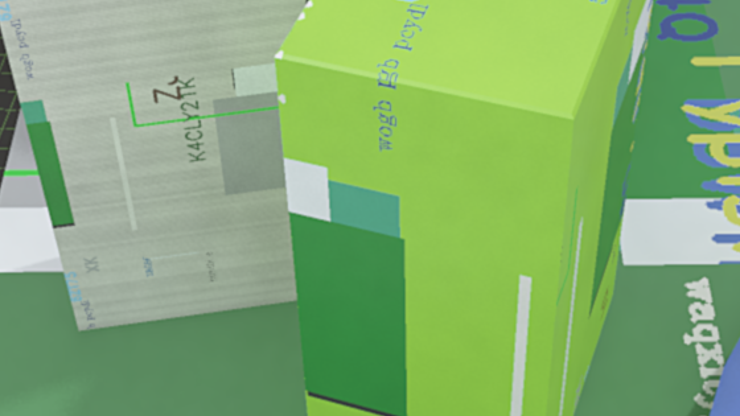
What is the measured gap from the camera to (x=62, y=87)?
0.423 m

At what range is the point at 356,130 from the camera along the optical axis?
347 millimetres

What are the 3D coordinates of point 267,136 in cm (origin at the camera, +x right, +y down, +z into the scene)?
(-3.0, -2.1, 44.9)

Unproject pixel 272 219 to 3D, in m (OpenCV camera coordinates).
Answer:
(-0.030, 0.004, 0.474)

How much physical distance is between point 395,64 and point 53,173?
0.490 ft

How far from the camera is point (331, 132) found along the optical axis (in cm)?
35.1

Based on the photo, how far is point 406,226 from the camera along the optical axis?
364 millimetres

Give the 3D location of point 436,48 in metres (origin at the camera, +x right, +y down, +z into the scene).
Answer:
(0.015, -0.036, 0.339)

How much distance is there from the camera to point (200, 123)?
0.441 meters

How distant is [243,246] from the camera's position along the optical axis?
1.576 feet

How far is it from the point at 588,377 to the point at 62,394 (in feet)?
0.547

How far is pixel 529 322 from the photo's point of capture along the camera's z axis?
373 millimetres

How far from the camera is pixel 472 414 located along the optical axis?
0.407 metres

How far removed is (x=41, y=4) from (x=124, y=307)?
0.124m

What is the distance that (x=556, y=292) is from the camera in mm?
362
